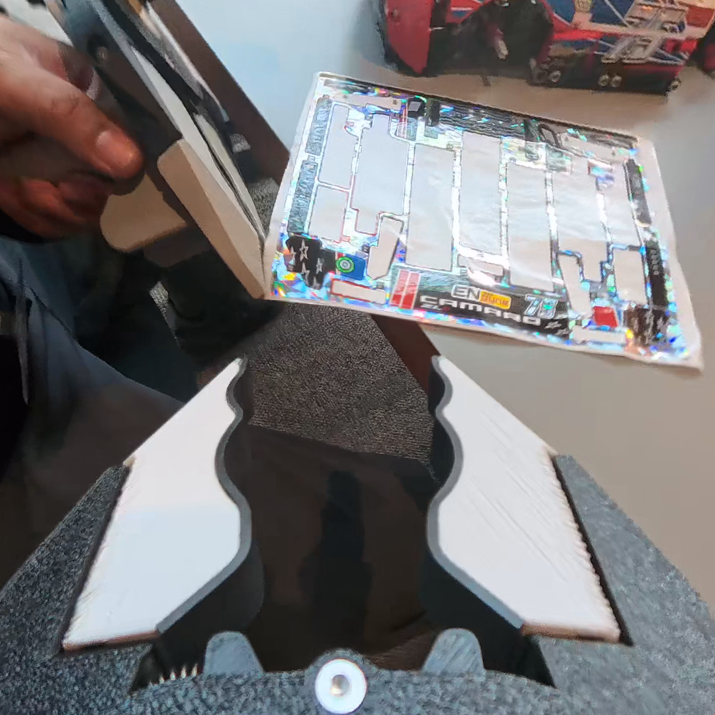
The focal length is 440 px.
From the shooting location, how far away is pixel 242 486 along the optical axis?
0.731ft

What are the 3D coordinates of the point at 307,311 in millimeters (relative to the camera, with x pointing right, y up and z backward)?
(-125, 101, -1060)

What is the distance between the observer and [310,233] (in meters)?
0.214

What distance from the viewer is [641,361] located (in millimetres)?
201

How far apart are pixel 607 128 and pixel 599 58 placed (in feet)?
0.139

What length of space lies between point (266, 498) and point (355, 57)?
0.265 metres

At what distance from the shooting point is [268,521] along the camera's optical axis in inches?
8.56

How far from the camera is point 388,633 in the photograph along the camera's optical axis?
0.199m

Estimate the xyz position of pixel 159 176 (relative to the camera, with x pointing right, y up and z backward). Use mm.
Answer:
(-81, 72, -185)

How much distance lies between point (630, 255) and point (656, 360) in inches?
2.37

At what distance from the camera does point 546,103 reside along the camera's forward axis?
28.8 centimetres

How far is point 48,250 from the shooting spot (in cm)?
33.5

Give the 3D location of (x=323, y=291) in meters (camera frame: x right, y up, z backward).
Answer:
(-0.016, 0.028, -0.199)

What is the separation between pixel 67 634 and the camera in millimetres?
55

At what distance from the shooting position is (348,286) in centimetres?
20.2
